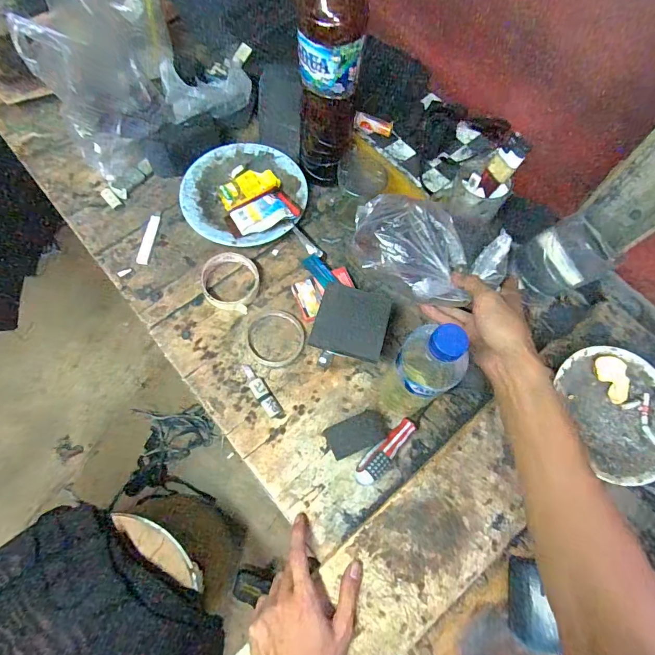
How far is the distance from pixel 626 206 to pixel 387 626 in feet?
1.867

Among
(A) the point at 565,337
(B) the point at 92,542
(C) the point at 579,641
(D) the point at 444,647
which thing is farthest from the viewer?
(B) the point at 92,542

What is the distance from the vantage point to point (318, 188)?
0.680 metres

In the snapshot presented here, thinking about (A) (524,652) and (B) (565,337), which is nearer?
(A) (524,652)

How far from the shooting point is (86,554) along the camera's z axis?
0.782m

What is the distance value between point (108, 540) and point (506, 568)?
744 millimetres

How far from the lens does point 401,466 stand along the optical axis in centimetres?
52.1

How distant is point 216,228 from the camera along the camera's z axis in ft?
2.005

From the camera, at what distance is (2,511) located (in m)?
1.196

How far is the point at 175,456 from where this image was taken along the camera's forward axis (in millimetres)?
1298

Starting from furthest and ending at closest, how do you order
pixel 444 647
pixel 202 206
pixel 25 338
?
pixel 25 338, pixel 202 206, pixel 444 647

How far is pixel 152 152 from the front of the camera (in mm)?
639

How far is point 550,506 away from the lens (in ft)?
1.138

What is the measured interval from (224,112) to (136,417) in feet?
3.639

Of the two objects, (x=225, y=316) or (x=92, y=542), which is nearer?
(x=225, y=316)

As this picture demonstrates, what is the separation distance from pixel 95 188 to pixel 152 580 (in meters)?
0.731

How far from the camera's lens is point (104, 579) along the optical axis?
0.763 m

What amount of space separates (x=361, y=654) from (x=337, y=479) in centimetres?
18.1

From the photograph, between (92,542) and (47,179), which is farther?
(92,542)

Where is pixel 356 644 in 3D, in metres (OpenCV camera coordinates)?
(0.032, 0.350, 0.440)

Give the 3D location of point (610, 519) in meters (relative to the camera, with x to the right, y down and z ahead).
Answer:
(0.229, 0.155, 0.322)

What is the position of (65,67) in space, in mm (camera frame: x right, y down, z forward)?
(-337, -335, 512)

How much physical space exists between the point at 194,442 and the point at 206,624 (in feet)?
2.083
